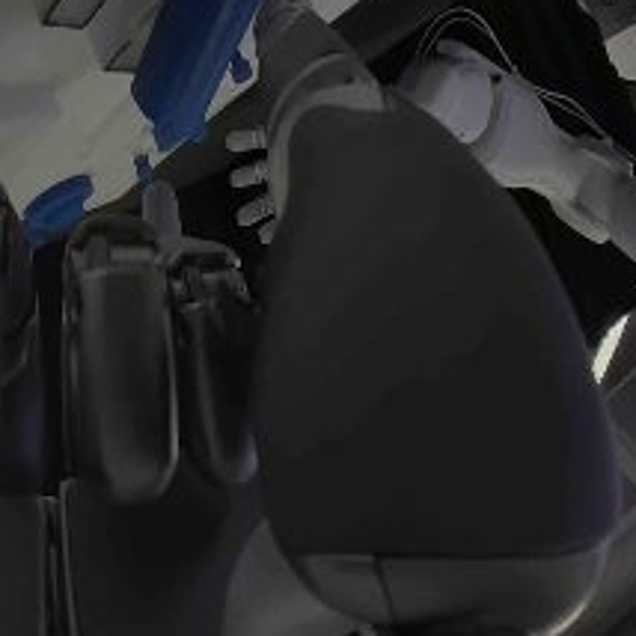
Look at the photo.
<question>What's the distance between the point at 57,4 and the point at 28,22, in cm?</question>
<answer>~1.8 centimeters</answer>
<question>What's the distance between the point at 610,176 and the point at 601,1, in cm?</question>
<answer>~122.9 centimeters</answer>
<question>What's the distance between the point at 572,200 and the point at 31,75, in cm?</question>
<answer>~62.1 centimeters</answer>
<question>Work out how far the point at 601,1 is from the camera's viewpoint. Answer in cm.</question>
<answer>~113.4 centimeters</answer>
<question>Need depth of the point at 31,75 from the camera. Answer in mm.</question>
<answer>~115 millimeters</answer>
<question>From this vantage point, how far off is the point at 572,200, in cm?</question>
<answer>~50.9 centimeters</answer>
